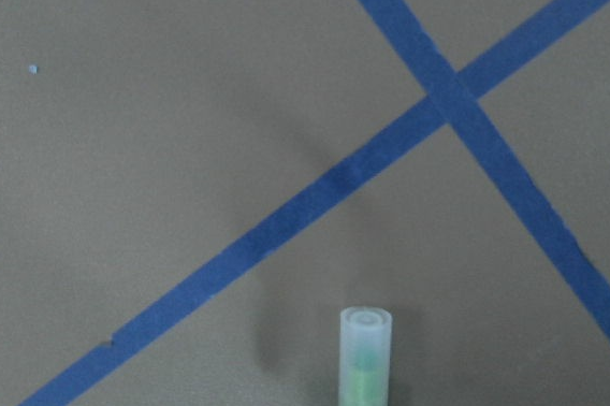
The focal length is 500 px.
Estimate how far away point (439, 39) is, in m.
0.143
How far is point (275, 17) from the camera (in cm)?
14.3
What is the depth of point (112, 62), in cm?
14.7
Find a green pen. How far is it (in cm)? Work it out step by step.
Location: (366, 325)
Endpoints: (339, 366), (388, 368)
Span in pixels = √((388 − 339)² + (368 − 366)²) = 49 px
True span ≈ 1.5 cm
Depth = focal length × true span ÷ span in pixels = 500 × 1.5 ÷ 49 = 15.3 cm
